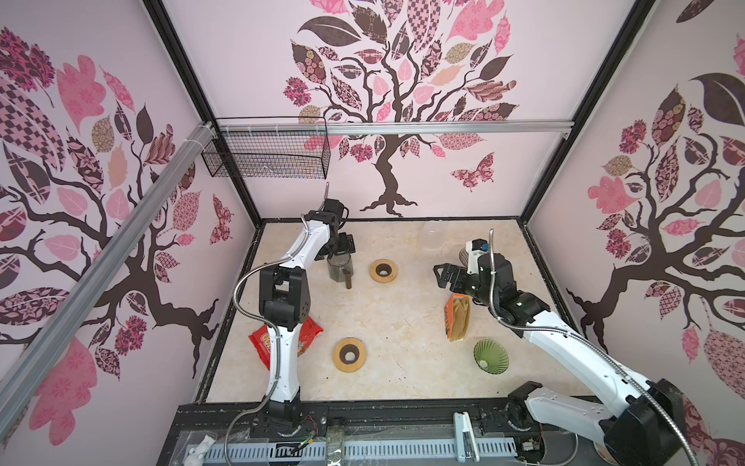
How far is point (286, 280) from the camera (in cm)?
60.7
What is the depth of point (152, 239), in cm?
69.0
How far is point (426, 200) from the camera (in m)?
1.228
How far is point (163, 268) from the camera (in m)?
0.731
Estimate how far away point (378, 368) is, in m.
0.842
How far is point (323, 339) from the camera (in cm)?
90.0
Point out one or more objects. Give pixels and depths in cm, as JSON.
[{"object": "translucent plastic cup", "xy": [433, 233], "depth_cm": 115.3}]
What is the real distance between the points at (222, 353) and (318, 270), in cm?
39.5
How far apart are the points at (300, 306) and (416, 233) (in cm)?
70.1
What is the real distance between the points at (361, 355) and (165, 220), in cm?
65.2
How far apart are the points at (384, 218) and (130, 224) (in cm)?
85.5
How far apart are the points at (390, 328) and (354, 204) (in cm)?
55.8
